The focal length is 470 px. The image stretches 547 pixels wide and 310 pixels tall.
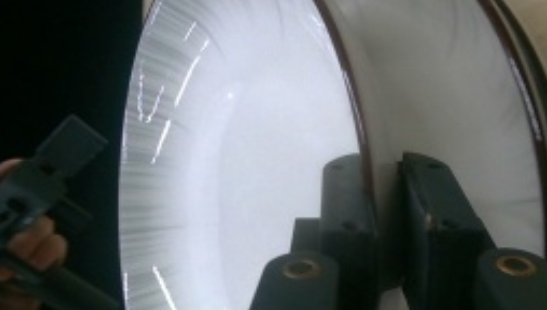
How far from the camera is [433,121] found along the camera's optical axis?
139mm

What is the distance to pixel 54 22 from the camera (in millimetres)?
1377

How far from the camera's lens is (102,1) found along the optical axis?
1.422 metres

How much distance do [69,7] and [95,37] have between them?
99 millimetres

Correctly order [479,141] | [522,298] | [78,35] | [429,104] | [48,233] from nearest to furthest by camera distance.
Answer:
1. [522,298]
2. [479,141]
3. [429,104]
4. [48,233]
5. [78,35]

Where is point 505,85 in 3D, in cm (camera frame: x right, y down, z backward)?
(5.4, -1.7, -10.4)

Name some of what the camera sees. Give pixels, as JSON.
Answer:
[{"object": "top bowl", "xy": [240, 125]}]

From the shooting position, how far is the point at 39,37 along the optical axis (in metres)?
1.360

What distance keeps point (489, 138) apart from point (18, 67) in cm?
144.0

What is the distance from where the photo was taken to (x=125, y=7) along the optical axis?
144.9cm

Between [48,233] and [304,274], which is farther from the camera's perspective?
[48,233]

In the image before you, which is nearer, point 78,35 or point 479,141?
point 479,141

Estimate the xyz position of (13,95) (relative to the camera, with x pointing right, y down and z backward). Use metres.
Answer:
(-0.672, -0.155, -1.331)

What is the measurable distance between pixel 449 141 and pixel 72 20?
144.8 centimetres

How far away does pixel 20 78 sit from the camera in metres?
1.340

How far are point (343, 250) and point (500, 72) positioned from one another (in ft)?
0.213

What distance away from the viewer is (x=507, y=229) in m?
0.102

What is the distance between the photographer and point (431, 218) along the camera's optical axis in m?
0.073
